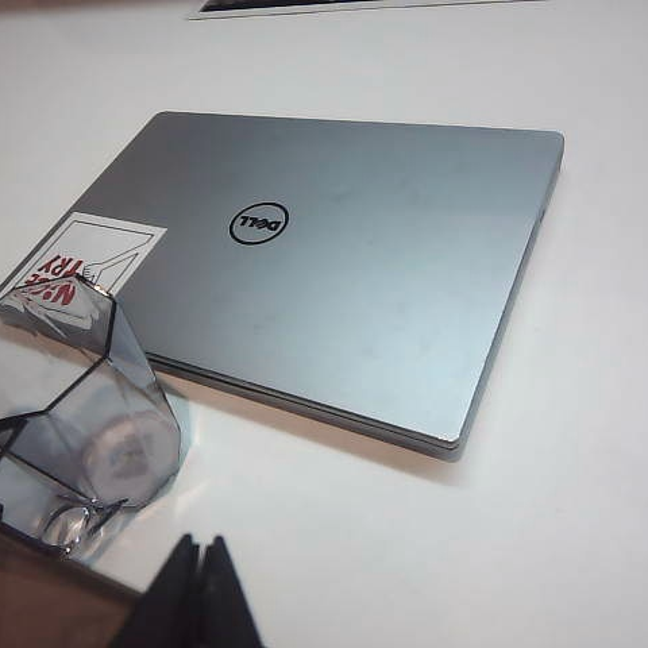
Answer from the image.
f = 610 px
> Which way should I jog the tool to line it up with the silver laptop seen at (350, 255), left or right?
Right
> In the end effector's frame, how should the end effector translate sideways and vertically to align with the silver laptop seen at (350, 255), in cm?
Right 5.5 cm, then down 7.3 cm
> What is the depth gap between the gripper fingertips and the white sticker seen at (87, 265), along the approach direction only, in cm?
Roughly 31.4 cm
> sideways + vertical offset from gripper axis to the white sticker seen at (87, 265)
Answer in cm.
Left 11.7 cm, then down 10.5 cm
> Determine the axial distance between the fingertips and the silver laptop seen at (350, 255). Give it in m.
Roughly 0.266 m
